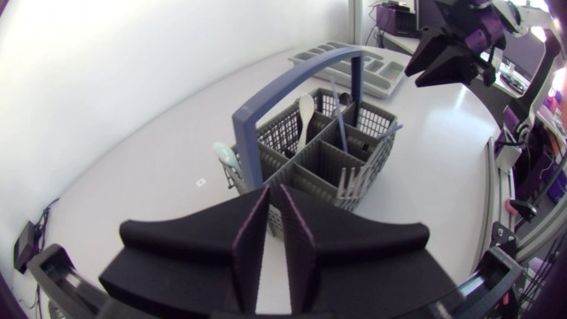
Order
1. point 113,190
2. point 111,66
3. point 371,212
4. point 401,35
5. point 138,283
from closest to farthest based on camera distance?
point 138,283
point 371,212
point 113,190
point 111,66
point 401,35

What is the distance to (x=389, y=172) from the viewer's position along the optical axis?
32.8 centimetres

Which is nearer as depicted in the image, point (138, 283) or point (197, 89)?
point (138, 283)

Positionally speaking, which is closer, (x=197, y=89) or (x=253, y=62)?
(x=197, y=89)

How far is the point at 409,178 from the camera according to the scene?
1.015 ft

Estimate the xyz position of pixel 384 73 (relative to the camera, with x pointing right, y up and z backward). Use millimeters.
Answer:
(369, 240, -581)

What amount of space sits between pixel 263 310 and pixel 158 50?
2.297 feet

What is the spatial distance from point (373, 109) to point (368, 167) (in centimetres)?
11.8

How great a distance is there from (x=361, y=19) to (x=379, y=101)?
0.627m

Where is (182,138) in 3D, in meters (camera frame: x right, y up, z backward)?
(-0.241, 0.016, -0.481)

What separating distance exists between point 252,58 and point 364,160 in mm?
696

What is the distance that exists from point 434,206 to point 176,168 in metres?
0.521

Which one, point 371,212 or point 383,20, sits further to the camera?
point 383,20

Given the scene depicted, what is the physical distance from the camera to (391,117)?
265mm

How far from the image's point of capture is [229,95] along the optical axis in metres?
0.615

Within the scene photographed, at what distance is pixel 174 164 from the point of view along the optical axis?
41.5 cm

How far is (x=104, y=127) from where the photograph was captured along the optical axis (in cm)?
46.4

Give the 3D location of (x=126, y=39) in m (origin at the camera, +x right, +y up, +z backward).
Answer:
(-0.442, 0.313, -0.412)

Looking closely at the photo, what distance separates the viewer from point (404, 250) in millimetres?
39

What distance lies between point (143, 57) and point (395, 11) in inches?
56.04

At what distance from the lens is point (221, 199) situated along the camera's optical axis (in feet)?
1.101

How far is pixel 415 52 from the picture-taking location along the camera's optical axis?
0.702 feet

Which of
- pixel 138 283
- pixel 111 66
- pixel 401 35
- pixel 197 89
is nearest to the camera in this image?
pixel 138 283
